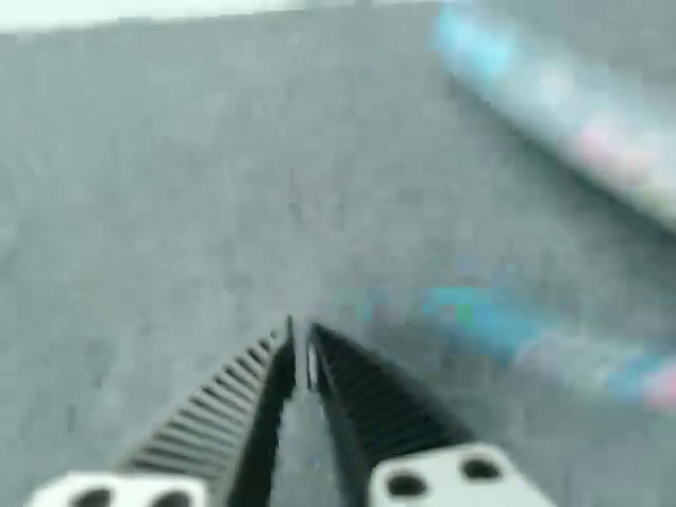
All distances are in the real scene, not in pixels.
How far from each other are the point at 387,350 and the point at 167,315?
0.318 feet

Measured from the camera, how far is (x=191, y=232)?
23.1 centimetres

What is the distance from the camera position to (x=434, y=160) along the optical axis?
0.827ft

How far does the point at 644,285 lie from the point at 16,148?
32.6cm

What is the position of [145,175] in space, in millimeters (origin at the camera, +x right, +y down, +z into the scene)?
(-100, -42, 251)

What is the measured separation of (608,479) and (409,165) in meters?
0.162

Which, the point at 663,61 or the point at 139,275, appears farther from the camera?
the point at 663,61

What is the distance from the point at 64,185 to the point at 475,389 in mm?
224

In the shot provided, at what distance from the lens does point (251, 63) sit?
29.6cm

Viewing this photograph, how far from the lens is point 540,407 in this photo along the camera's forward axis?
18.6cm

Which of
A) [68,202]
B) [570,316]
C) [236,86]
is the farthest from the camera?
[236,86]

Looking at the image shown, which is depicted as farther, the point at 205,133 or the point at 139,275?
the point at 205,133

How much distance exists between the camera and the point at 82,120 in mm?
273

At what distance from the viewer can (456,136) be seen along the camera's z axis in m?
0.260

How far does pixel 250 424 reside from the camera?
0.294ft

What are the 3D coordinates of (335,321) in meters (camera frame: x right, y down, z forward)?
(-0.001, 0.029, 0.206)

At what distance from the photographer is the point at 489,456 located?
7.6 centimetres

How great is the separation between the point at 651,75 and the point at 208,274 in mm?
278

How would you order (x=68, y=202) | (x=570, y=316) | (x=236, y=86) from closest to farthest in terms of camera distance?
(x=570, y=316) < (x=68, y=202) < (x=236, y=86)

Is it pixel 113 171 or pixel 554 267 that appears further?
pixel 113 171

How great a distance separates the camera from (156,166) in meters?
0.254

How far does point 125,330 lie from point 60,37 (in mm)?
226

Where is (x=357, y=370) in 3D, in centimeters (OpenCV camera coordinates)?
(0.5, 2.6, 10.7)
